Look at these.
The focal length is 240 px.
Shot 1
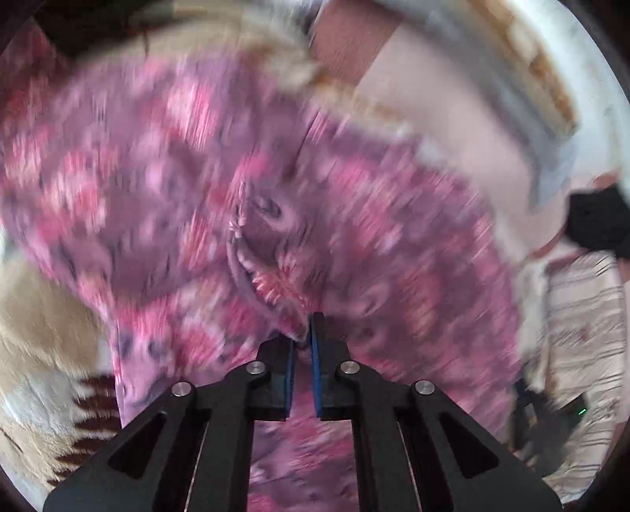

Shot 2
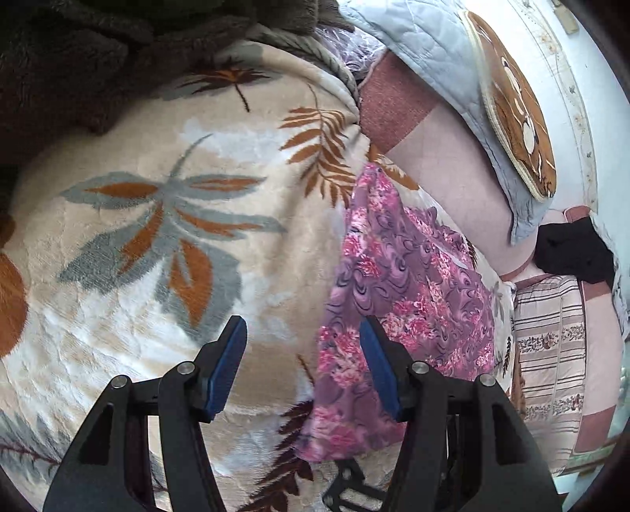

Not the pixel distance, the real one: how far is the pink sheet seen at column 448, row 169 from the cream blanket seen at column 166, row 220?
0.425 metres
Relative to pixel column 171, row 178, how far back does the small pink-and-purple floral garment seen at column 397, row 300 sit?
0.074 metres
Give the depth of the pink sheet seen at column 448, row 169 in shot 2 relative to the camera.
0.352 metres
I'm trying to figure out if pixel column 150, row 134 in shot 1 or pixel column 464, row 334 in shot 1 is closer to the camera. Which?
pixel column 150, row 134 in shot 1
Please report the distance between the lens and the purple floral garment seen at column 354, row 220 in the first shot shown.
0.159 metres
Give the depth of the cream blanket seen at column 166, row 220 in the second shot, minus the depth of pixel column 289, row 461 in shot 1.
0.034 metres
